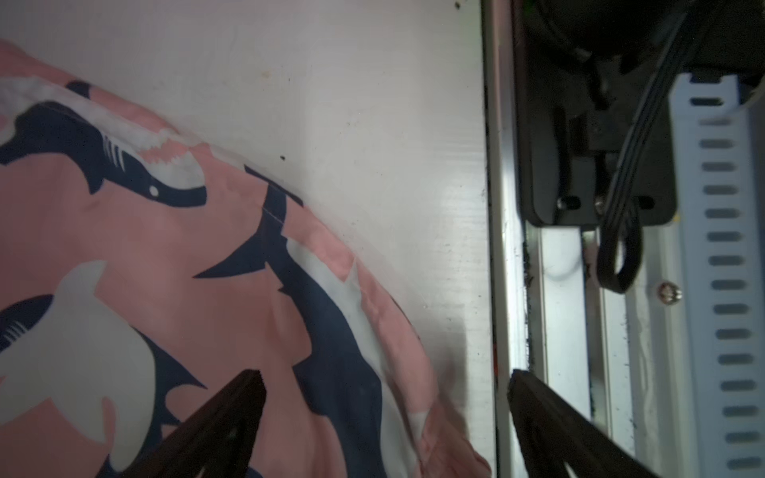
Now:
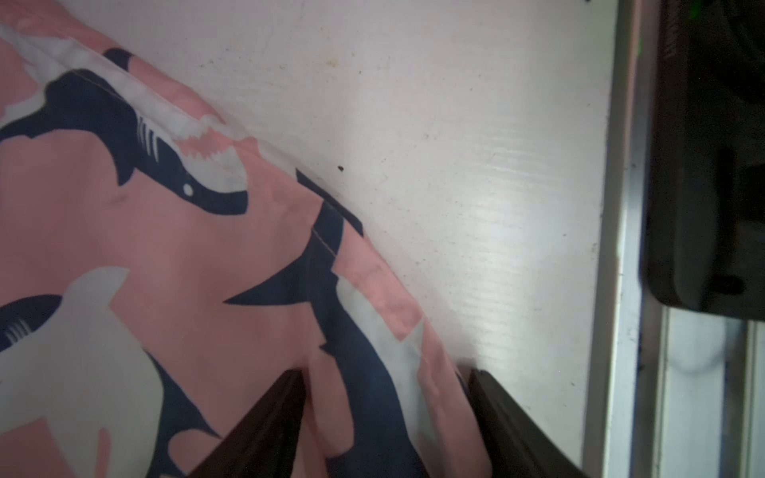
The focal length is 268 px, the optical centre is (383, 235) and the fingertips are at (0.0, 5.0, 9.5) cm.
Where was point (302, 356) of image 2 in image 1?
[267, 308]
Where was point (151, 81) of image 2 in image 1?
[111, 105]
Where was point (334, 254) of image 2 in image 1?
[282, 222]
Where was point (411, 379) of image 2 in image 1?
[356, 308]
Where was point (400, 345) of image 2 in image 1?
[344, 285]
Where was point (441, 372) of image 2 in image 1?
[377, 296]
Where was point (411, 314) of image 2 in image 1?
[347, 259]
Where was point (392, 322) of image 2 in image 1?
[334, 268]
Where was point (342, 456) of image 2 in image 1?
[304, 362]
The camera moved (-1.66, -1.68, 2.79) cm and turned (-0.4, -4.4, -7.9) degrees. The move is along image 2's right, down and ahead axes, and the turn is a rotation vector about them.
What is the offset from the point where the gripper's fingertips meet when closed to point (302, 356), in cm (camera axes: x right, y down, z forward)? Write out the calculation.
Same point in image 1: (267, 308)
Lens distortion: small
With the camera's turn undone = (267, 308) rotated by (0.4, 4.4, 7.9) degrees = (282, 289)
Disparity in y = 289 - 356 = -67 px
Pixels from centre = 289 - 235 = 54 px
Depth = (focal length × move down - pixels from centre × move ahead) / disparity = (268 × (-1.68) - 54 × 2.79) / (-67) = (-450.24 - 150.66) / (-67) = -600.9 / (-67) = 9.0 cm
Right of the camera ≈ -2.7 cm
Down from the camera ≈ 3.8 cm
Offset = (right, down, depth) - fingertips = (-2.7, 3.8, 9.0) - (0.0, 5.0, 9.5) = (-2.7, -1.2, -0.5) cm
Between the fingers? maybe
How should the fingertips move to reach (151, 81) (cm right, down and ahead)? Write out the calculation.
Same point in image 1: (111, 105)
Lens distortion: small, but non-square pixels can throw off triangulation
Estimated depth ≈ 10.1 cm
Right of the camera ≈ -8.8 cm
Down from the camera ≈ -5.4 cm
Offset = (right, down, depth) - fingertips = (-8.8, -5.4, 10.1) - (0.0, 5.0, 9.5) = (-8.8, -10.4, 0.6) cm
Between the fingers? no
